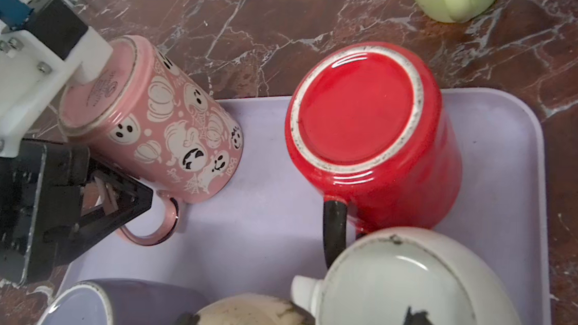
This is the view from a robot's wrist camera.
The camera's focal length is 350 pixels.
Which fits the blank to make this false, farther from or closer to: 'the pink patterned mug seen at (146, 119) is ___ the camera than the white mug seen at (403, 268)'?
A: closer to
B: farther from
=> A
If the white mug seen at (403, 268) and the pink patterned mug seen at (146, 119) swapped places, would the white mug seen at (403, 268) look bigger to the camera afterward?
A: yes
B: no
=> B
Someone facing the camera is told to glance toward the white mug seen at (403, 268). With 12 o'clock straight ahead, should they glance nearer 9 o'clock or 3 o'clock?
A: 9 o'clock
B: 3 o'clock
=> A
To help a person at the camera spot the pink patterned mug seen at (146, 119), should I tell them it's right or left of the white mug seen at (403, 268)?
A: right
B: left
=> B
